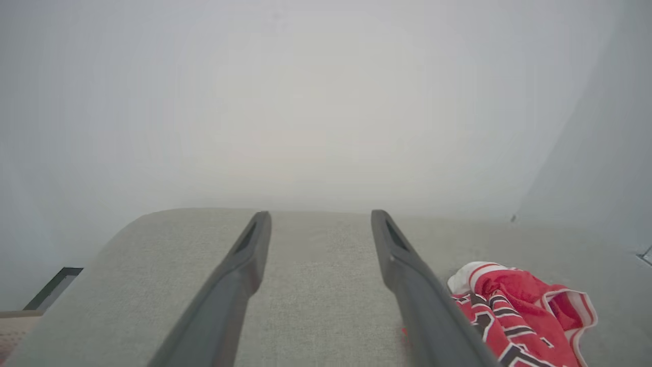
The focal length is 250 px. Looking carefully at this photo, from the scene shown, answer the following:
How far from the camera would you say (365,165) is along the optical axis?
60.7 cm

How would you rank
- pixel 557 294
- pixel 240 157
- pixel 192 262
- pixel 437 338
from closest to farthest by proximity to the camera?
pixel 437 338 < pixel 557 294 < pixel 192 262 < pixel 240 157

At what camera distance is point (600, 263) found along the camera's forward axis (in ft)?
1.341

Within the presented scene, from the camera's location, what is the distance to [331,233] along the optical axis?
1.357 ft

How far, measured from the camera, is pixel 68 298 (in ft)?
0.938

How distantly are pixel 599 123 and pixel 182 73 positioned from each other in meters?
1.084

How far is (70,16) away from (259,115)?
0.347 m

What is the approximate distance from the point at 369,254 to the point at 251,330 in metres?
0.188

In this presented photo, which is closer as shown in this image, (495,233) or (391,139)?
(495,233)

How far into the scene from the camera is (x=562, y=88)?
600mm

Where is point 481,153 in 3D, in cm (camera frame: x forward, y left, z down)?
(65.1, -41.3, -5.9)

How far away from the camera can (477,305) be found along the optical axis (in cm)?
25.3

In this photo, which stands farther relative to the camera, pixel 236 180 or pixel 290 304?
pixel 236 180

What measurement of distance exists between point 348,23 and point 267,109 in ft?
0.729

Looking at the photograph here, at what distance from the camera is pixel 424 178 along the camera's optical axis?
25.78 inches

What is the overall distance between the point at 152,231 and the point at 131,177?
214 mm

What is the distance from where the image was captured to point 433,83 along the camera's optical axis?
536mm

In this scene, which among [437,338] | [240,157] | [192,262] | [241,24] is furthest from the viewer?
[240,157]

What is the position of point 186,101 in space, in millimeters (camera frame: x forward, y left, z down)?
(476, 267, -145)

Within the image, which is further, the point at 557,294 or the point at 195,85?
the point at 195,85

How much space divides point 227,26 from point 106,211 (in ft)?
1.656

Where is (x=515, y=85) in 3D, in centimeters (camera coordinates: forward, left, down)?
(57.5, -45.4, -21.4)

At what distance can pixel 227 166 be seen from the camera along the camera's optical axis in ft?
1.811
